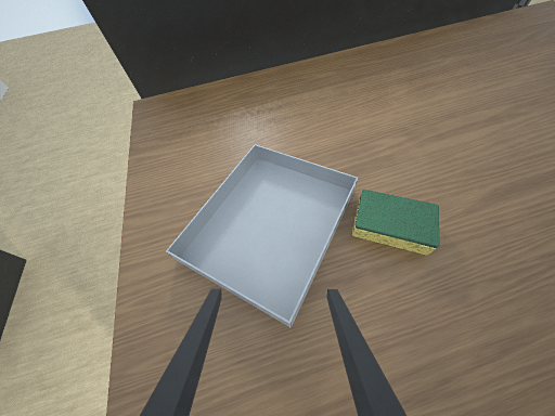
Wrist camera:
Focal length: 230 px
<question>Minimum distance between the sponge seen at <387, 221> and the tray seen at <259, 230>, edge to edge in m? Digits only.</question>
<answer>0.011</answer>
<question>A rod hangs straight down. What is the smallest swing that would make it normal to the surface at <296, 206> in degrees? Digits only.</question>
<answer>0</answer>
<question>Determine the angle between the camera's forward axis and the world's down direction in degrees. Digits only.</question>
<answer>34</answer>
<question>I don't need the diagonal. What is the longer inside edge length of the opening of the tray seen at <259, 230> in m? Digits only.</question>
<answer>0.197</answer>
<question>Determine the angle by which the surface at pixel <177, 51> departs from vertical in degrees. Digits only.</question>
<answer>0</answer>
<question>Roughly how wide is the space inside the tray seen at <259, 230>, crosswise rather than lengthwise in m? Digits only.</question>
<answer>0.161</answer>
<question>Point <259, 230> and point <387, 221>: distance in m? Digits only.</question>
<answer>0.159</answer>
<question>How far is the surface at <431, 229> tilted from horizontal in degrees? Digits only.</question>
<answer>0</answer>
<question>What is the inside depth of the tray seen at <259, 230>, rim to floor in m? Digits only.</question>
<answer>0.028</answer>
